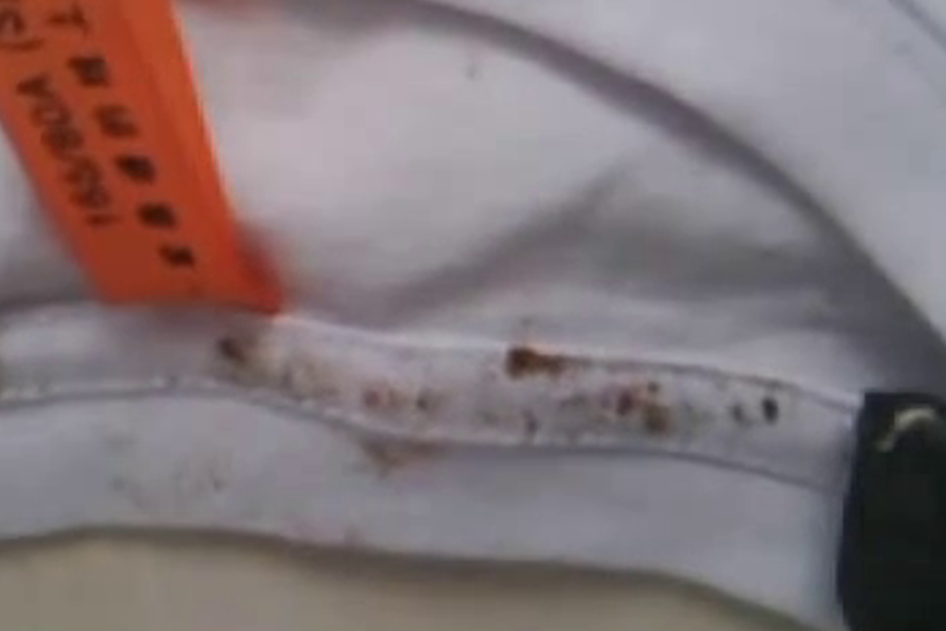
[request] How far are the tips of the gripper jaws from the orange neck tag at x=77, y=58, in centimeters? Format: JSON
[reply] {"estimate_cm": 4.5}
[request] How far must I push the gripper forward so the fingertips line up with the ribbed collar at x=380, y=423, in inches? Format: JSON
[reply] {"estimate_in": 0.4}
